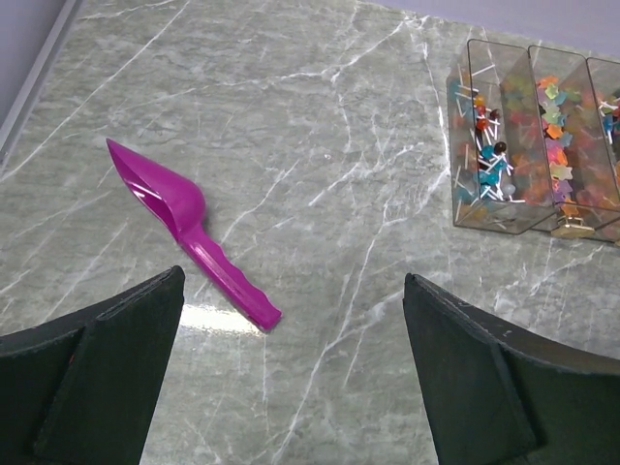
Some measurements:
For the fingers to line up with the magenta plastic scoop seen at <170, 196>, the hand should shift 11.7 centimetres to the left.
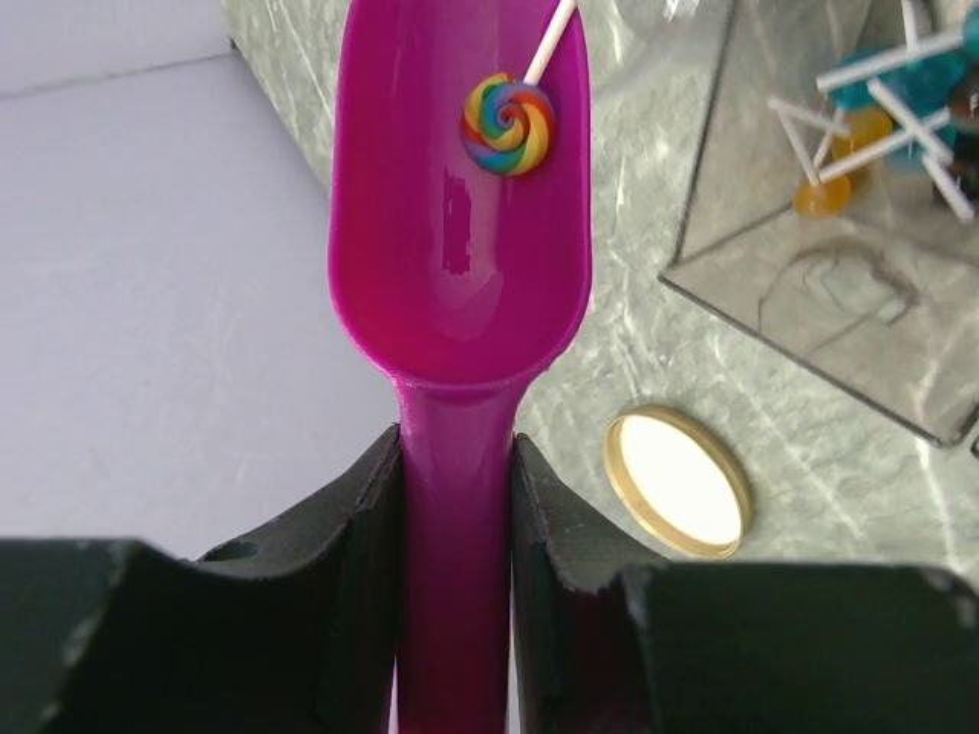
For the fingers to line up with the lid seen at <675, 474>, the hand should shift 10.1 centimetres to the right.
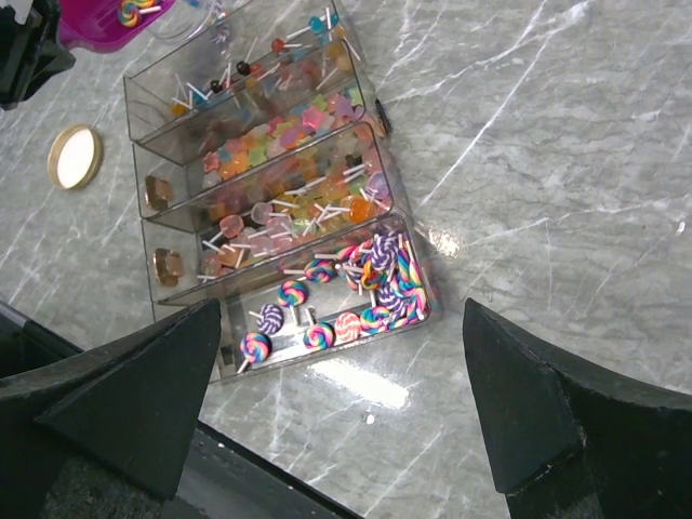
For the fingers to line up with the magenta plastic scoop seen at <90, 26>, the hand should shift 25.0 centimetres to the left.
